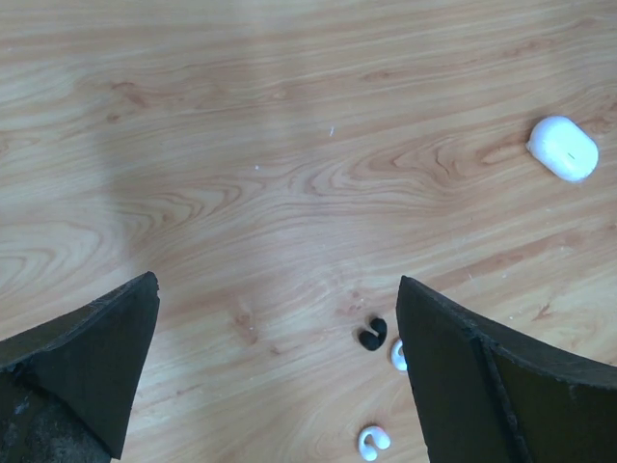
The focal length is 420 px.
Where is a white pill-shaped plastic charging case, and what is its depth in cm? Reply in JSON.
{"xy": [562, 147], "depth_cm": 34.8}
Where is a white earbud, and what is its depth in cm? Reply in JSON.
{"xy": [372, 431], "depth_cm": 34.5}
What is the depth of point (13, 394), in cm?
6.8
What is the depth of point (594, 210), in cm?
39.4
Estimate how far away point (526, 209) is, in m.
0.372
